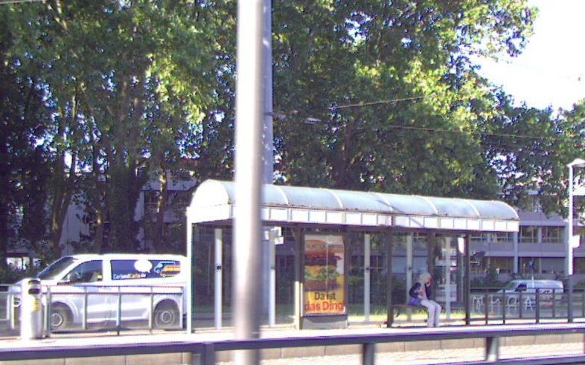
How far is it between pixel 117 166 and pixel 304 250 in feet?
51.9

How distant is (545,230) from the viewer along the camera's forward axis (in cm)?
7976

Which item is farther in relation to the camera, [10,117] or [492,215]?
[10,117]

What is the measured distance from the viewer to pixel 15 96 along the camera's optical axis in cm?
3708

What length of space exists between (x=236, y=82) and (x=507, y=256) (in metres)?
79.4

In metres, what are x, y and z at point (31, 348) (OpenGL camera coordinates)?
(-3.90, -2.37, -10.47)

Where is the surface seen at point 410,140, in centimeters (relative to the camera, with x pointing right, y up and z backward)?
(482, 159, -3133)

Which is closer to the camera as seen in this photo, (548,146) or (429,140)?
(429,140)

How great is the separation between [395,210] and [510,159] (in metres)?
24.5

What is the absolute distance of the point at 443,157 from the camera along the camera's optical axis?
3031cm

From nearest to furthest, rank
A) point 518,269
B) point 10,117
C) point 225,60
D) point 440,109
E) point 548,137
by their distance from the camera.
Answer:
point 225,60, point 440,109, point 10,117, point 548,137, point 518,269

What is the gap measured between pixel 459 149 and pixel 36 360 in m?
29.5

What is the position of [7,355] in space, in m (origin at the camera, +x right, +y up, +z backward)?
(-4.18, -2.42, -10.22)

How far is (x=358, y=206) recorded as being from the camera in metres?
15.8

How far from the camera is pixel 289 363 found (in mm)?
11644

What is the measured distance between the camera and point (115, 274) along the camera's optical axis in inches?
748

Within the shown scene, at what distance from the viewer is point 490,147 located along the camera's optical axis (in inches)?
1711

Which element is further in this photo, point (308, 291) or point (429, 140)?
point (429, 140)

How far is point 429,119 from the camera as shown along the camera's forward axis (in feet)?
95.9

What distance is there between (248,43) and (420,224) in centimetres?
1678

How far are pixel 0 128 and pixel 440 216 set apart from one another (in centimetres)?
2684

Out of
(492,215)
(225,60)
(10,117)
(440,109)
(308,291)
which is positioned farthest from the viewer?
(10,117)

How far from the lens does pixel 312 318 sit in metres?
16.8
